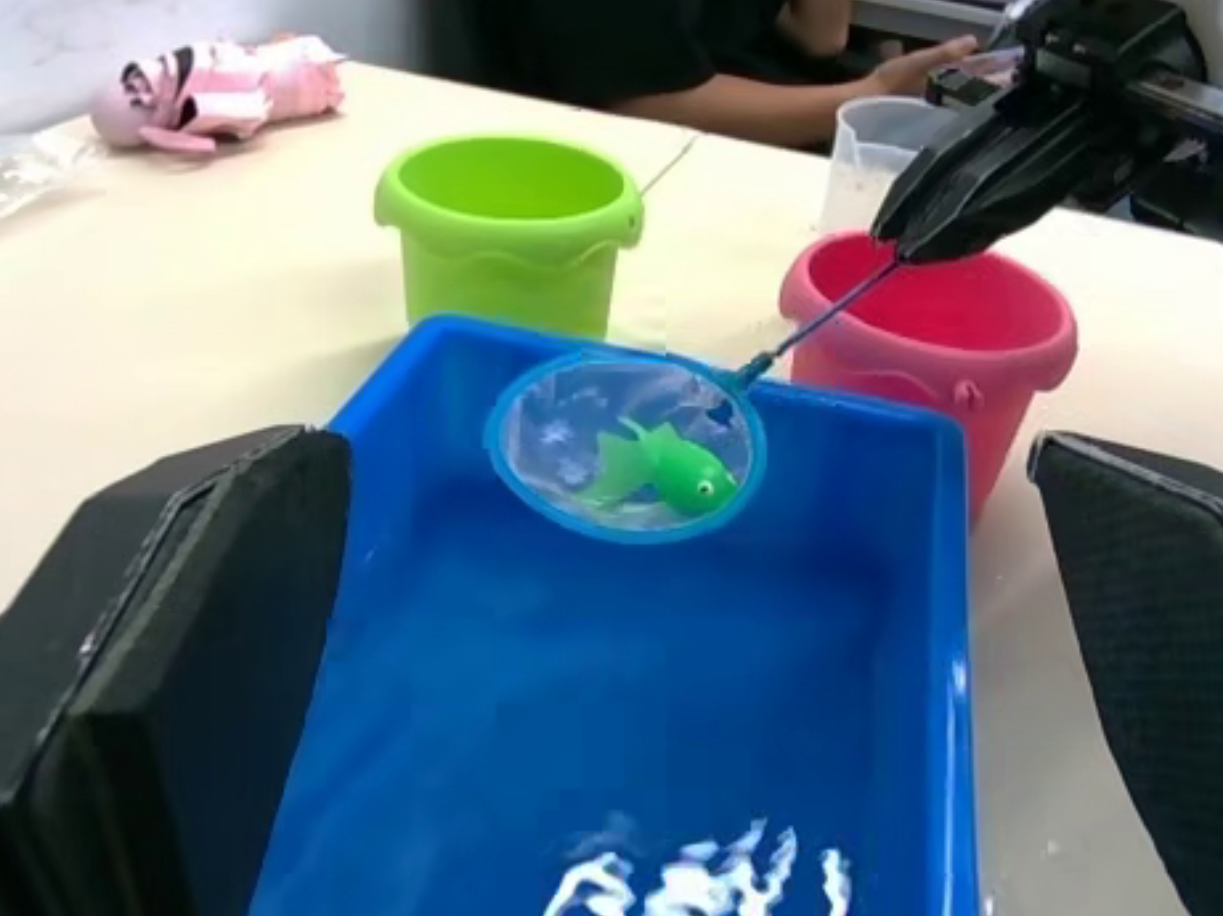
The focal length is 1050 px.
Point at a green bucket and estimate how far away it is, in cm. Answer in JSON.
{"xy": [515, 227], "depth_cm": 40.3}
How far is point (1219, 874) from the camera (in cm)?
7.1
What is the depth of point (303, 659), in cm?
8.4
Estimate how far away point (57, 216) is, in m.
0.600
